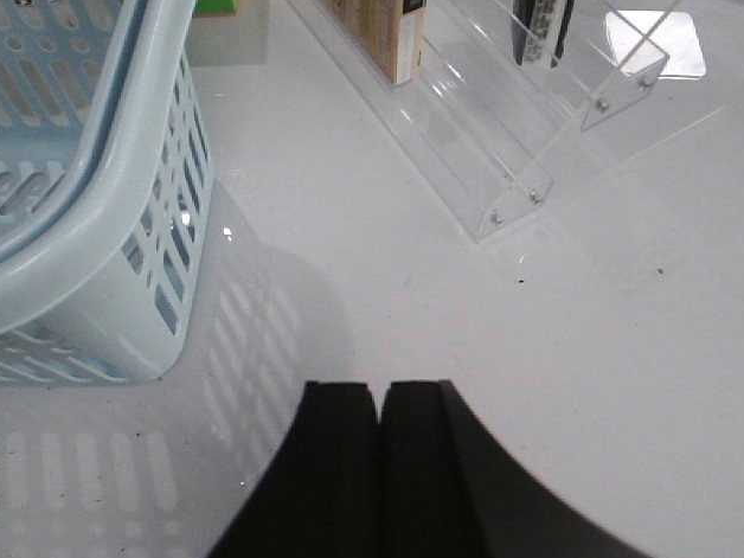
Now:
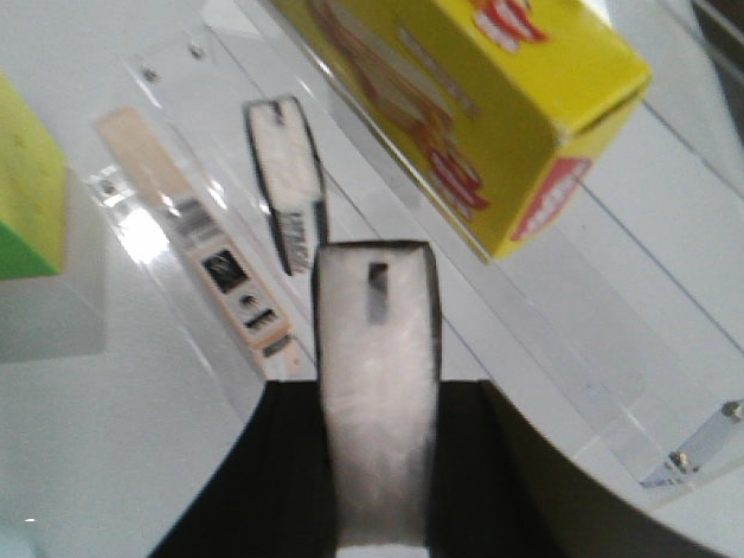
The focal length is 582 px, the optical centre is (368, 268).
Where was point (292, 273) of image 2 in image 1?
out of view
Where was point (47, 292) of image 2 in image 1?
[226, 24]
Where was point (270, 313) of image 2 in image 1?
out of view
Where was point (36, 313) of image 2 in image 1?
[217, 37]
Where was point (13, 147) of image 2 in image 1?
out of view
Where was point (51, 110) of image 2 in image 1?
out of view
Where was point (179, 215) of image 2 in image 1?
out of view
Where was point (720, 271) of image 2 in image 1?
out of view
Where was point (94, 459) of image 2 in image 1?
[262, 126]
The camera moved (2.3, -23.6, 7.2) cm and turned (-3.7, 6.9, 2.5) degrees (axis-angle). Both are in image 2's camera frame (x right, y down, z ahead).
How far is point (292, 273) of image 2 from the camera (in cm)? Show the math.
Match in image 1: out of view, so can't triangulate
Estimated depth ≈ 30.4 cm
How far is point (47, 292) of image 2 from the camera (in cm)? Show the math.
Match in image 1: (226, 24)
Lens distortion: small
Without the rotation = (226, 24) rotated by (3.7, -6.9, -2.5) degrees = (131, -24)
Parallax in y = -24 - 292 = -316 px
Pixels from centre = -24 - 268 = -292 px
Depth = (focal length · move down - pixels from centre · move ahead) / parallax = (582 · (-23.6) - (-292) · 7.2) / (-316) = (-13735.2 - (-2102.4)) / (-316) = -11632.8 / (-316) = 36.8 cm
